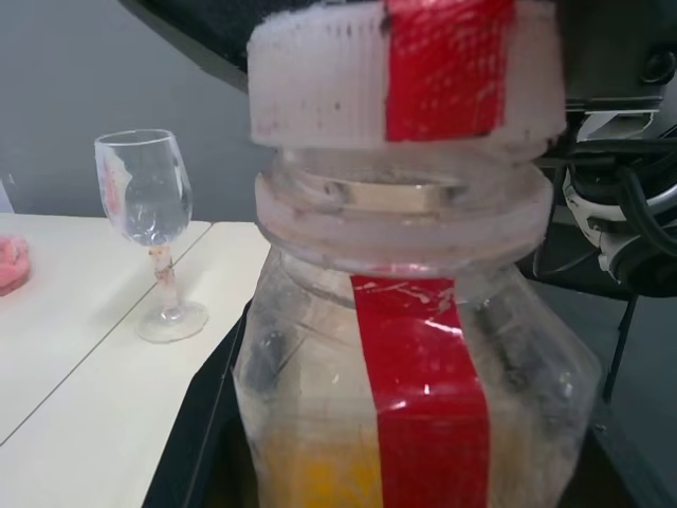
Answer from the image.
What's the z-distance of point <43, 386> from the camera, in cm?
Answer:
roughly 33.7 centimeters
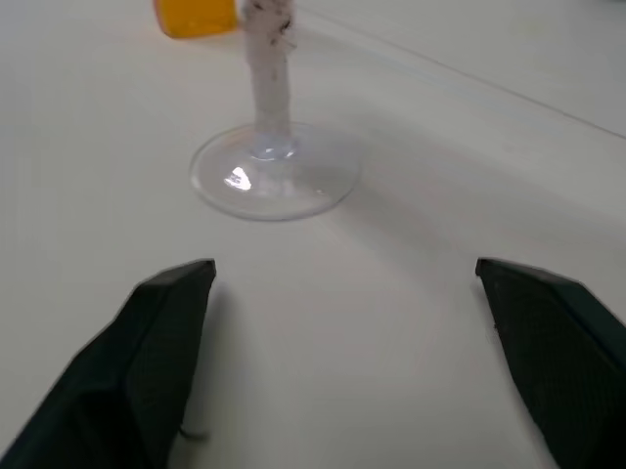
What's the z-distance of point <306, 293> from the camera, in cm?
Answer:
roughly 11.7 centimeters
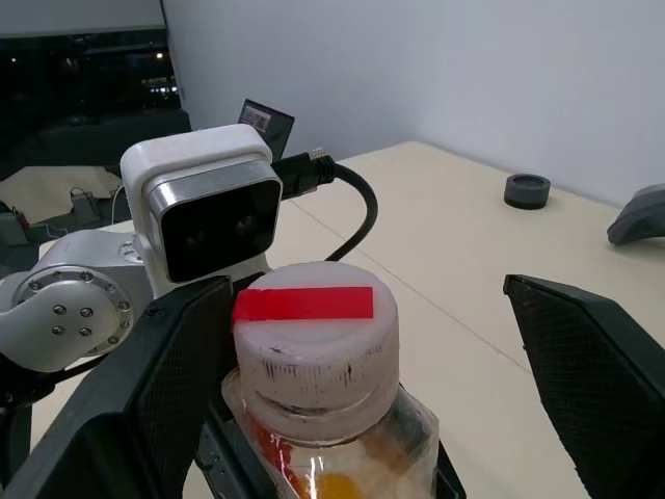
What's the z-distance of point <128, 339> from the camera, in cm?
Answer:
roughly 6.8 centimeters
